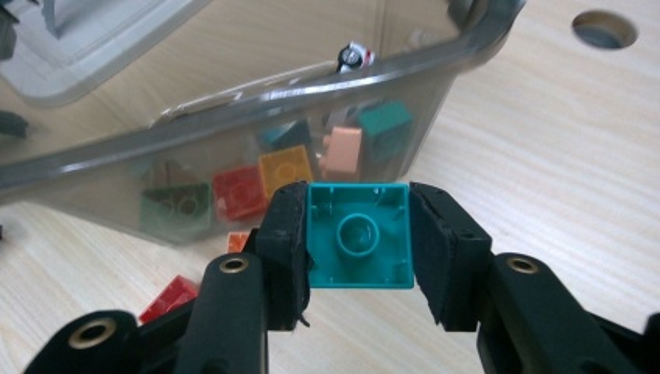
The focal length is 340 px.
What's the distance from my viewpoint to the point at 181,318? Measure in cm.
6.4 cm.
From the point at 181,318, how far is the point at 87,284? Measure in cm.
21.7 cm.
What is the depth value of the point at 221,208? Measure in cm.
19.3 cm.
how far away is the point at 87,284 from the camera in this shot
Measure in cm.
22.8 cm.
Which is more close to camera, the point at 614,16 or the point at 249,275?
The point at 249,275.
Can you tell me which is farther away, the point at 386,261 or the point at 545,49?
The point at 545,49.
